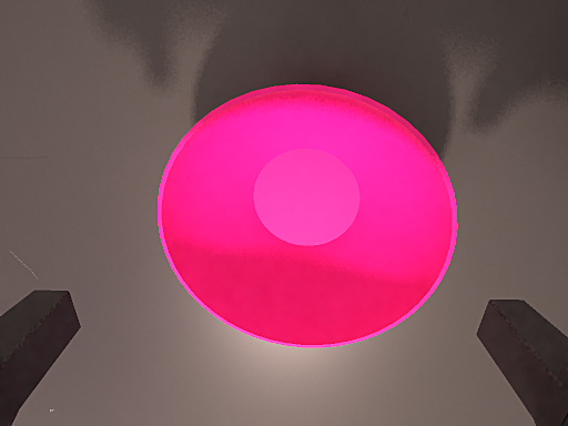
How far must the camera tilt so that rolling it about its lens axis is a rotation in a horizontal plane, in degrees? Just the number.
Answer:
27
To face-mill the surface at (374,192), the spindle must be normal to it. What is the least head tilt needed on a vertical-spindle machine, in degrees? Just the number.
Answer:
39
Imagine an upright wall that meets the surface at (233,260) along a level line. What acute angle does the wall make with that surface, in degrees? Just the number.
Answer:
42
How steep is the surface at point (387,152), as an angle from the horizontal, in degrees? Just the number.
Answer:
49
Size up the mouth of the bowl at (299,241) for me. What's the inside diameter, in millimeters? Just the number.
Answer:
87
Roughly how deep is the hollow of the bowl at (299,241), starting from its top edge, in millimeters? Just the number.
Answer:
31
